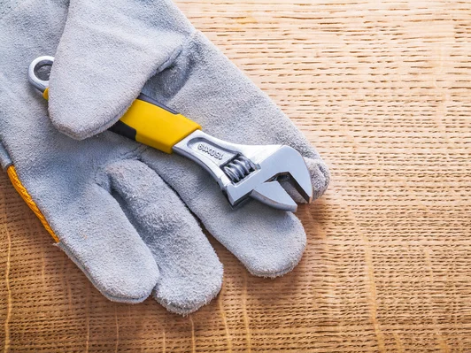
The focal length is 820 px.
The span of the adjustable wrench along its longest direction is 16.3 centimetres.
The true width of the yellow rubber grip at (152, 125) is 2.1 centimetres.
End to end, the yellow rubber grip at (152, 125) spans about 8.5 centimetres.
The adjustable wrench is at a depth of 43.8 centimetres.
